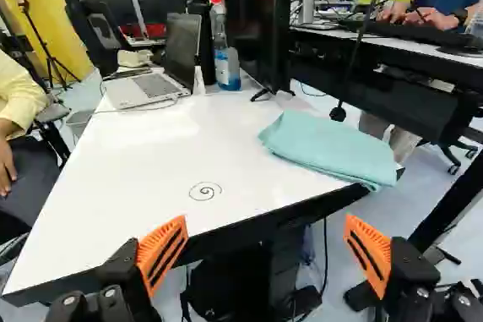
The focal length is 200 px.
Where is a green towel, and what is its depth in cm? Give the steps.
Position in the image: (326, 146)
Edge pixels: (268, 125), (396, 170)
Span in the image = √((396 − 268)² + (170 − 125)²) = 136 px
Physical span ≈ 28.1 cm
Depth = focal length × physical span / span in the image = 200 × 28.1 / 136 = 41.3 cm
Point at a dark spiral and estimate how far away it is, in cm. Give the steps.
Position in the image: (204, 191)
Edge pixels: (189, 191), (221, 191)
Span in the image = 221 − 189 = 32 px
Physical span ≈ 5.3 cm
Depth = focal length × physical span / span in the image = 200 × 5.3 / 32 = 33.1 cm
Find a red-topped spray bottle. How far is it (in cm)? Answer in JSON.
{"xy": [228, 66], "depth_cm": 66.1}
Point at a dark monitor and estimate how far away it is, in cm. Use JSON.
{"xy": [257, 37], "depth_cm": 57.3}
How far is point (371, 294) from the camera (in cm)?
89.1
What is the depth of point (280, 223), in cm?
32.4
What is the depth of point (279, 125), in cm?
48.4
